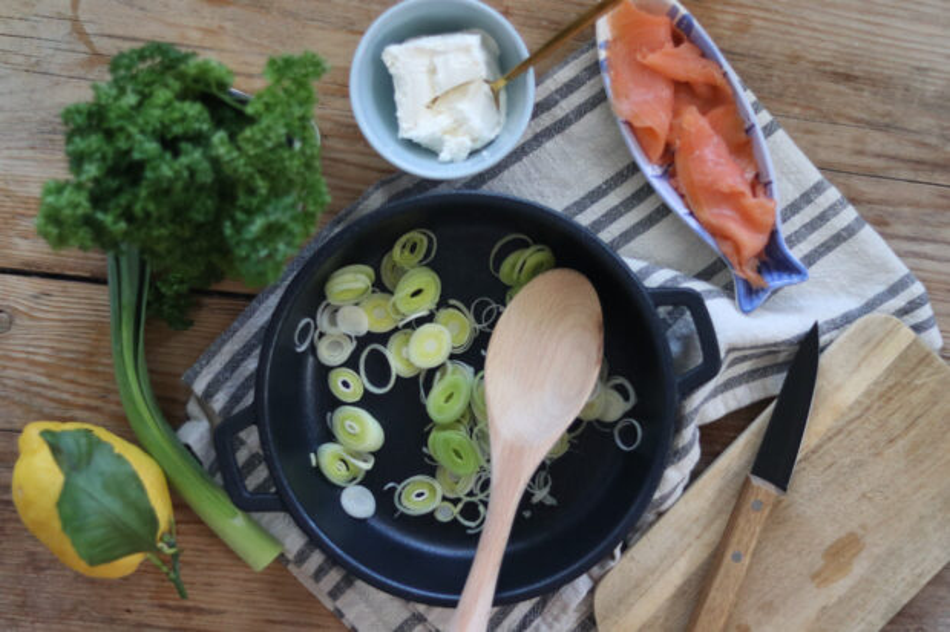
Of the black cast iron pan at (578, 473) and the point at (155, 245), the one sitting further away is the black cast iron pan at (578, 473).
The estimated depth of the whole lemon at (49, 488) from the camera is 28.0 inches.
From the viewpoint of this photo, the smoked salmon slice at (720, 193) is 30.6 inches away.
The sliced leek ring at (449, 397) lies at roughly 31.0 inches from the camera.
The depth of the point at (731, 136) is 31.3 inches.
